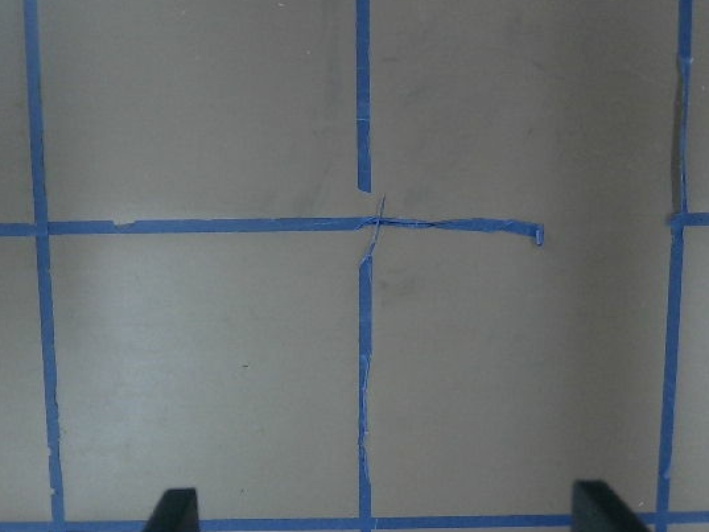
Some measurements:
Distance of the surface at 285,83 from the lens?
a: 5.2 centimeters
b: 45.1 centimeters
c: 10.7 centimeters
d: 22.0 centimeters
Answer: b
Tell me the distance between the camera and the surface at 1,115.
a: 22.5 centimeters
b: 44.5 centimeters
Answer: b
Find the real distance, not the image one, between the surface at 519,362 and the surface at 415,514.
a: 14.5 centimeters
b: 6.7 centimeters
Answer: a
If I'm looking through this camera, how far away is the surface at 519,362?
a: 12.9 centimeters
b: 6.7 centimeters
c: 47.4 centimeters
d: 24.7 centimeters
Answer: c
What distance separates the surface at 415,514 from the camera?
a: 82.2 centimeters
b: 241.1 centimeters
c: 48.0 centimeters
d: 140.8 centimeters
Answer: c
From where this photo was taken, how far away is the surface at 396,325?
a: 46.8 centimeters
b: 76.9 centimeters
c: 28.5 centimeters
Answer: a
